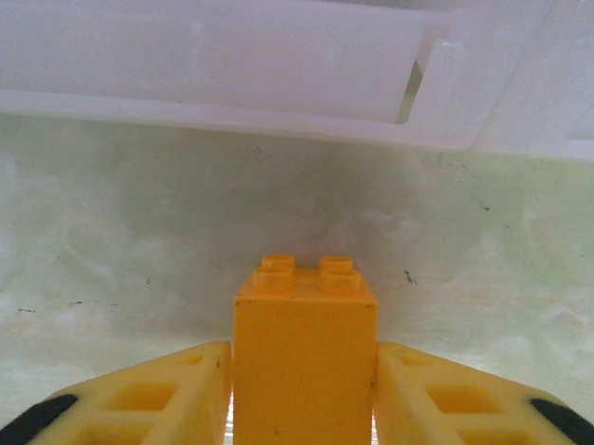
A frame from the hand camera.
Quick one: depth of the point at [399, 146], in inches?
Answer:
Approximately 4.3 in.
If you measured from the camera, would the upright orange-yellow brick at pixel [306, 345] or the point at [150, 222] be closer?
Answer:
I'd say the upright orange-yellow brick at pixel [306, 345].
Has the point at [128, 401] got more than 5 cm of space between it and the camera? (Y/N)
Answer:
Y.
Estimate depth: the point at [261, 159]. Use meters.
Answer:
I'd say 0.111 m.
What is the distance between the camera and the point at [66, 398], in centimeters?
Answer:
Around 6.3 cm.
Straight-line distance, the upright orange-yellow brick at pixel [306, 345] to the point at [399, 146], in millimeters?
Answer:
About 62 mm apart.
